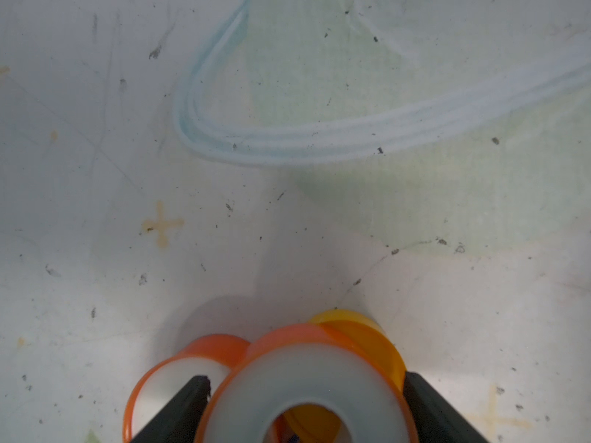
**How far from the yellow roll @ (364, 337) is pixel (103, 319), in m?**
It comes to 0.143 m.

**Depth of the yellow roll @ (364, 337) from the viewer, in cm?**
It's 10.0 cm away.

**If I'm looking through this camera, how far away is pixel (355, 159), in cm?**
It's 12.1 cm away.

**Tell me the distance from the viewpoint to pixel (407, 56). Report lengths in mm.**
Looks like 119 mm.

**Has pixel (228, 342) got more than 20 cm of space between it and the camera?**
No.

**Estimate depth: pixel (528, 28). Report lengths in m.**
About 0.111 m from the camera.

